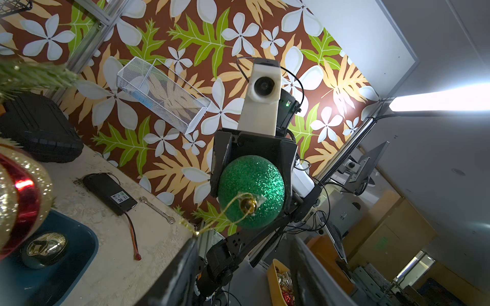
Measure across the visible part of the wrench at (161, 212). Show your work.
True span ≈ 15.0 cm
Opposite edges: (140, 197), (174, 222)
Apparent span = √((174 - 140)² + (222 - 197)²) = 42 px
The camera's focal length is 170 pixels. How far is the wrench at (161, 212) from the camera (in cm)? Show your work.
Depth = focal length × true span / apparent span = 170 × 15.0 / 42 = 60.7 cm
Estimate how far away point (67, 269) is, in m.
0.323
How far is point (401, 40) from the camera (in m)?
0.768
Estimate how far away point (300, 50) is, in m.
0.704
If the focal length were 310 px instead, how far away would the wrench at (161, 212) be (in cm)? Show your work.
Depth = focal length × true span / apparent span = 310 × 15.0 / 42 = 110.7 cm
